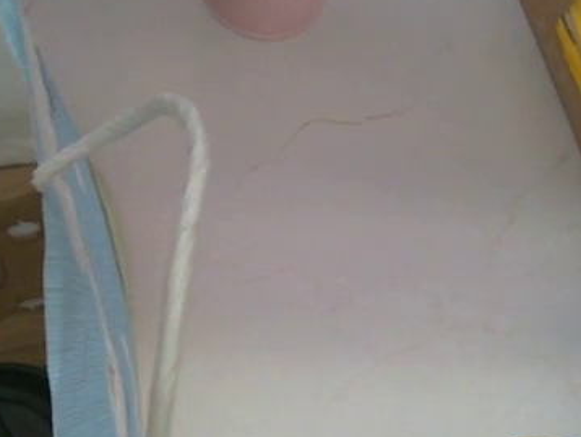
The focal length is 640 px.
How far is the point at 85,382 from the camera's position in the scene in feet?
0.540

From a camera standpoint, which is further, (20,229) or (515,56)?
(515,56)

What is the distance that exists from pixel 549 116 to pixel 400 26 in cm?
12.7

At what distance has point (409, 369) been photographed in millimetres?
427

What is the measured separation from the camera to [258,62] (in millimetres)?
453

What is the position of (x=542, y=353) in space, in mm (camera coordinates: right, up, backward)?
(169, -91, -447)

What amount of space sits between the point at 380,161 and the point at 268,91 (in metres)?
0.092

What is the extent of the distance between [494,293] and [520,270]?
26mm

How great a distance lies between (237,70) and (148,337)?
19.3cm

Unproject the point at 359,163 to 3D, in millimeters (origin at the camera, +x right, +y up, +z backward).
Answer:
(47, 38, -451)

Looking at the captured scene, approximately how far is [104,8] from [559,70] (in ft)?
1.076

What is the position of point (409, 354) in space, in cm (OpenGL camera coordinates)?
(7.8, -9.0, -42.9)

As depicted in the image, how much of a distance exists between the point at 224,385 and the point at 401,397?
4.56 inches

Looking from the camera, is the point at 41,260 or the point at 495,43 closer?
the point at 41,260

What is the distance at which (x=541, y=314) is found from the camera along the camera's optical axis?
0.453m

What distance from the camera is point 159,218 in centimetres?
41.6

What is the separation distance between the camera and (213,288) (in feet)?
1.354

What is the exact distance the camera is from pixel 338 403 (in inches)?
16.25

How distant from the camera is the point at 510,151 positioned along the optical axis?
0.476 metres

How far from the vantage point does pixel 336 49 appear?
467 mm
